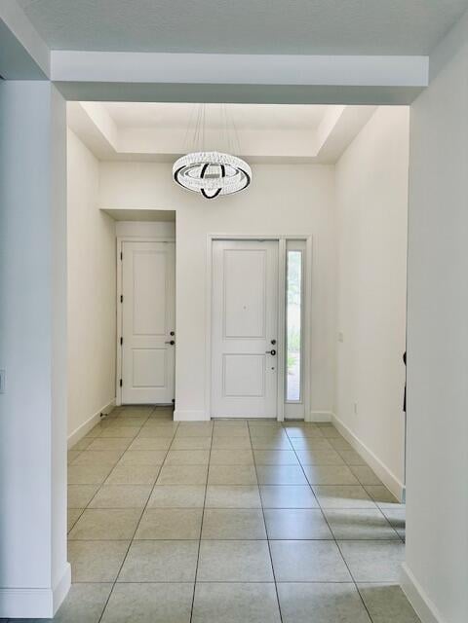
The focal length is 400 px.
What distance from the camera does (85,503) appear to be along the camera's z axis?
9.24 feet

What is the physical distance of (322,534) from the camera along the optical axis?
245 cm

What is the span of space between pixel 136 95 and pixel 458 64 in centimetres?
142

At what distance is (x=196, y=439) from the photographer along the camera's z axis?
414 centimetres

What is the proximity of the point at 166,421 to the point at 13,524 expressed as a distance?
2996mm

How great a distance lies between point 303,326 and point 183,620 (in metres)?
3.41

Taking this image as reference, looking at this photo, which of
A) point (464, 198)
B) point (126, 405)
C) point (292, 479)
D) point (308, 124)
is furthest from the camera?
point (126, 405)

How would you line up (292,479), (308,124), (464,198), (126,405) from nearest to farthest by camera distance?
(464,198)
(292,479)
(308,124)
(126,405)

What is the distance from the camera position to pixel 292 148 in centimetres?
445

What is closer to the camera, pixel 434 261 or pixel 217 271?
pixel 434 261

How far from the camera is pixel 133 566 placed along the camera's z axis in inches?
84.8

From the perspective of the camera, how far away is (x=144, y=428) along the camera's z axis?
4.48m

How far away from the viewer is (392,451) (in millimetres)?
3000

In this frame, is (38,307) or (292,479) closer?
(38,307)

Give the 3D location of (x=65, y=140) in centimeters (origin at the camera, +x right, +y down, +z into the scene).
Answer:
(-85, -86, 200)

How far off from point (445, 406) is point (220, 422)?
3.35m

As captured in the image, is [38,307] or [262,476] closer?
[38,307]

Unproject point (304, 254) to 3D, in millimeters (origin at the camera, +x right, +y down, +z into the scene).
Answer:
(852, -687, 4793)

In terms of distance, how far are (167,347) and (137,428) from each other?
128 centimetres

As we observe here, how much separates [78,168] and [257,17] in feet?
9.76

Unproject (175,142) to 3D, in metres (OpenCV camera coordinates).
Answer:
(-0.64, -1.85, 4.36)

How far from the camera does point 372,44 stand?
174cm

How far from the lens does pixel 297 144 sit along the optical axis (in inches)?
175
